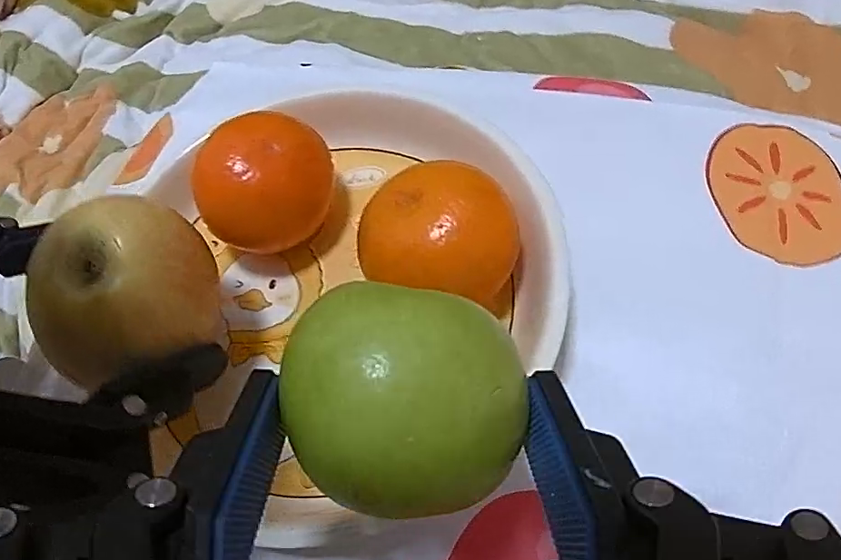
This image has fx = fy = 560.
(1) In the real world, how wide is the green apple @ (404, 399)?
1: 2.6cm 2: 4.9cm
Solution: 2: 4.9cm
